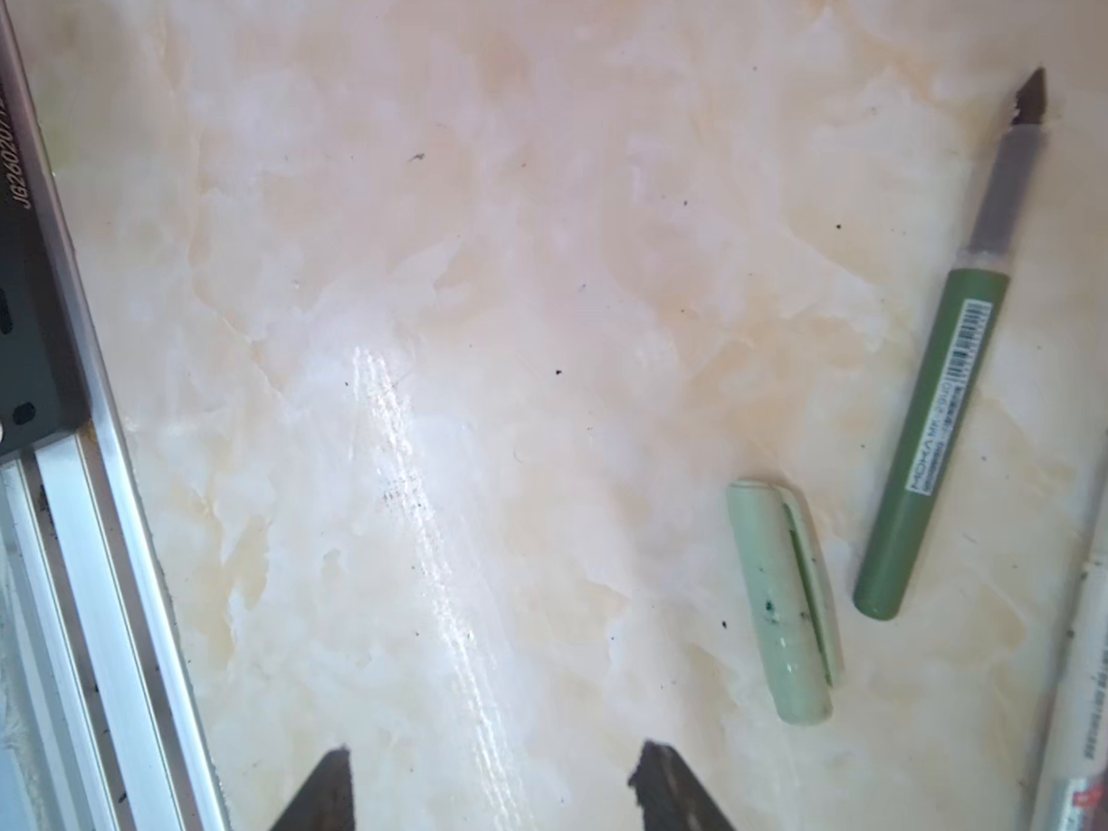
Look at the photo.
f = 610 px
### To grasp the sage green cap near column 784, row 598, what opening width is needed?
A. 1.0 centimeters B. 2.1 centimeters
B

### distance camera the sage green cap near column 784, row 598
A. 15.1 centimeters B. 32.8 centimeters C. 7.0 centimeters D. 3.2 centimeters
A

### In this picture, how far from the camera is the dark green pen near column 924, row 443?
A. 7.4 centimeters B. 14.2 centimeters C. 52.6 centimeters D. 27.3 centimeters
B

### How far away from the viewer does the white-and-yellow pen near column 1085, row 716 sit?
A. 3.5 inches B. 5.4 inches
B

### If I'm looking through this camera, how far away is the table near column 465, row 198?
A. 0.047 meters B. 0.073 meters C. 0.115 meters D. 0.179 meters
D

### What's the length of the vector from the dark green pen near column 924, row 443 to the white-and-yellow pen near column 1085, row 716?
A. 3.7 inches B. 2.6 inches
B

